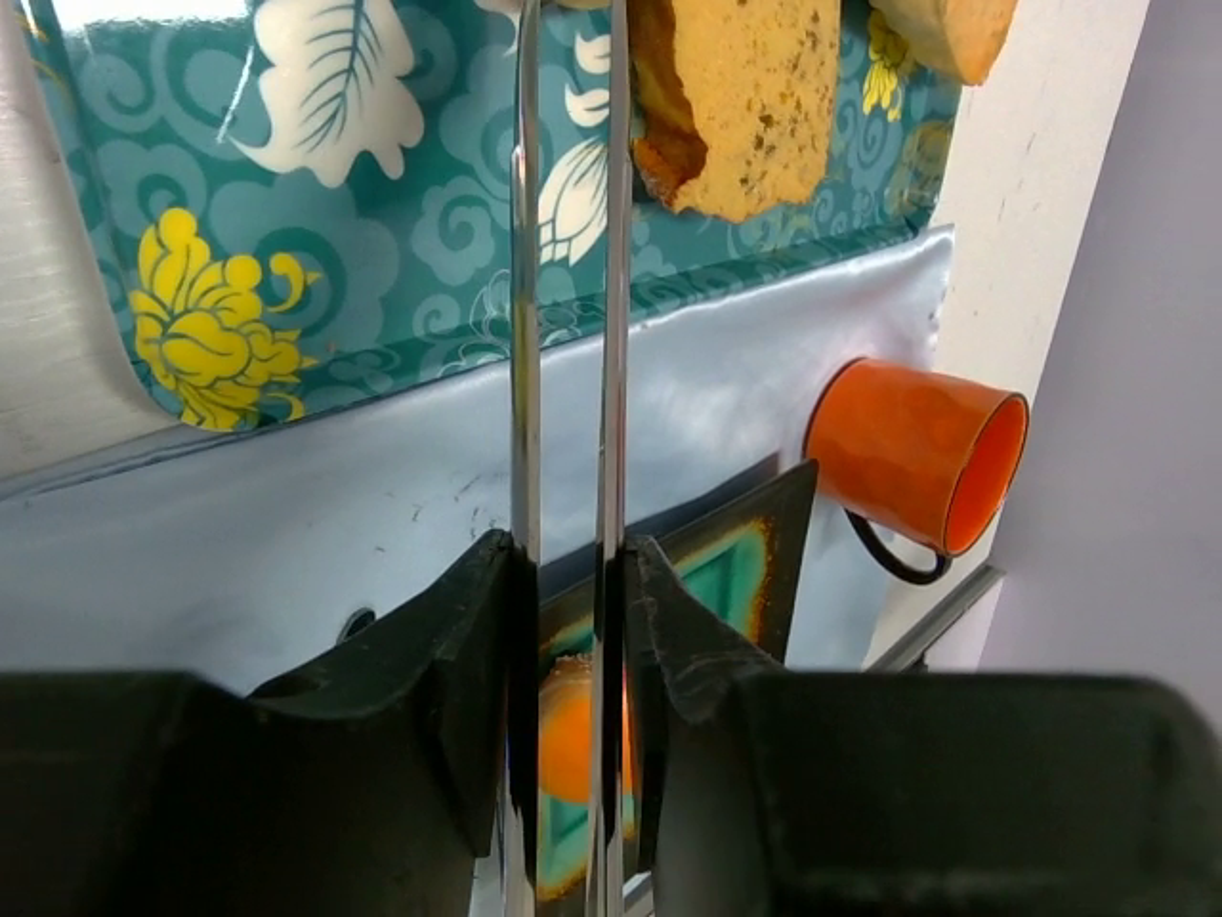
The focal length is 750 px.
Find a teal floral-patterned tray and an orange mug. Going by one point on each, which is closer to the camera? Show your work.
Teal floral-patterned tray: pixel (291, 163), depth ~ 17.7 cm
Orange mug: pixel (913, 447), depth ~ 36.6 cm
Depths: 17.7 < 36.6
Closer: teal floral-patterned tray
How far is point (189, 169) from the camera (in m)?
0.16
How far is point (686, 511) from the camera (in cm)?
34.3
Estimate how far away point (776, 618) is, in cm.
41.7
